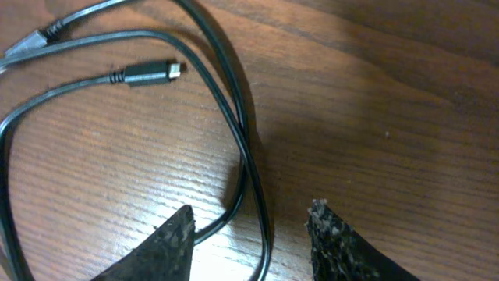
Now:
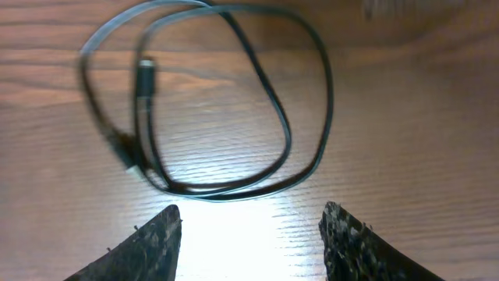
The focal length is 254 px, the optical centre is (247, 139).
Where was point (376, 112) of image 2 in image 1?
out of view
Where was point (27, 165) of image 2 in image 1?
[67, 111]
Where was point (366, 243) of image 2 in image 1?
on the gripper
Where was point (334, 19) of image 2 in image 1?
out of view
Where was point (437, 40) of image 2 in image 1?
out of view
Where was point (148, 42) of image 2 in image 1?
out of view
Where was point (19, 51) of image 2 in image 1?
out of view
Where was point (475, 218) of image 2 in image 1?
out of view
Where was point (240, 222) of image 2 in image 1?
out of view
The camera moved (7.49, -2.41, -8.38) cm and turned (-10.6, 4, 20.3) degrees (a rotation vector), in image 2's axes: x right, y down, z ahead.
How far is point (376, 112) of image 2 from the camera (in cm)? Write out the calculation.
In image 1: out of view, so can't triangulate
Estimated depth ≈ 19.5 cm
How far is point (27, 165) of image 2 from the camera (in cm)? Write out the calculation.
In image 1: (67, 111)
Lens distortion: small
Corrected for the turn = (67, 111) rotated by (10.6, -4, -20.3) degrees = (29, 133)
Shift in y = 133 - 165 = -32 px
Pixels from centre = 133 - 139 = -6 px
Depth = (focal length * move down - pixels from centre * move ahead) / shift = (254 * (-2.41) - (-6) * (-8.38)) / (-32) = (-612.14 - 50.28) / (-32) = -662.42 / (-32) = 20.7 cm
